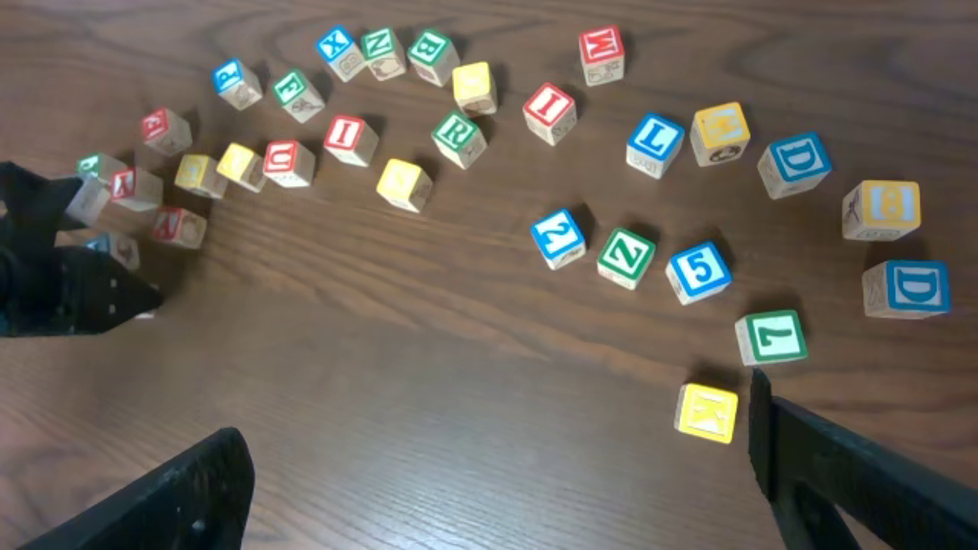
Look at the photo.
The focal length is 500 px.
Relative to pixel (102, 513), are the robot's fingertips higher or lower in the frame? higher
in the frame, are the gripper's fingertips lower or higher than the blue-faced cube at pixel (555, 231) lower
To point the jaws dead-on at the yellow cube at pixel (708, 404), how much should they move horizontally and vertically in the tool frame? 5.4 in to the right, 5.1 in down
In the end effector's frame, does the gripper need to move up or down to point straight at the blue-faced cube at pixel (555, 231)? down
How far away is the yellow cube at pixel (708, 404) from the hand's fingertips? 10.1 in
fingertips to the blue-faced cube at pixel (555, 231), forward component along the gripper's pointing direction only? 10.4 in
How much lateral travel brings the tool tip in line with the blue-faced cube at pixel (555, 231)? 1.9 in to the right
